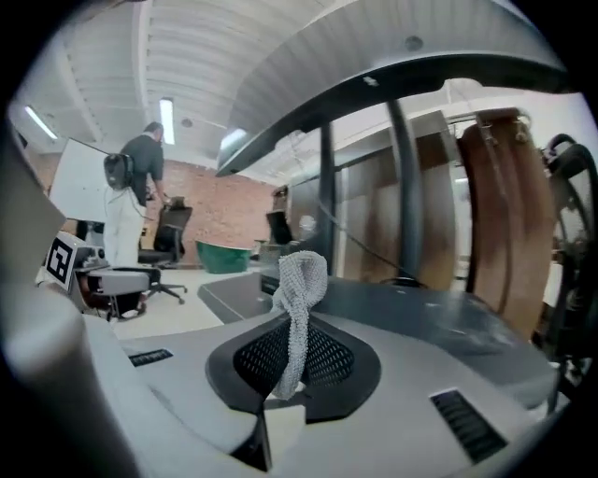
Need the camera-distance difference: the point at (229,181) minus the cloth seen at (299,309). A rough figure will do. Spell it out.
Three hundred eighty-eight centimetres
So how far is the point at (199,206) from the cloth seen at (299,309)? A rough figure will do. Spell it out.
Four hundred thirty-eight centimetres
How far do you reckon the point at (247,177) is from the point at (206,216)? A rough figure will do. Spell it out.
One hundred eighty-four centimetres
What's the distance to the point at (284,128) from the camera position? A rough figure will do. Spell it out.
Thirty-eight centimetres
